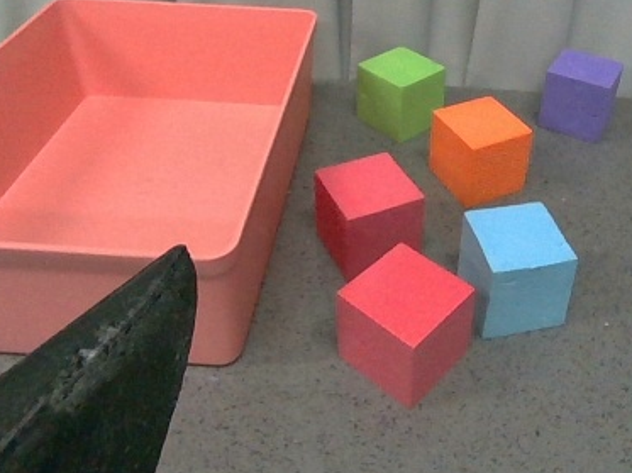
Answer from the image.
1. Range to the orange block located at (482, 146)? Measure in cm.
53.0 centimeters
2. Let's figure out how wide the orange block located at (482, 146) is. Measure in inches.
3.5 inches
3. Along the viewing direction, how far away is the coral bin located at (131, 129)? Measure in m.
0.623 meters
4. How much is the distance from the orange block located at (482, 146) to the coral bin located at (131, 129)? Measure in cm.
32.8 centimeters
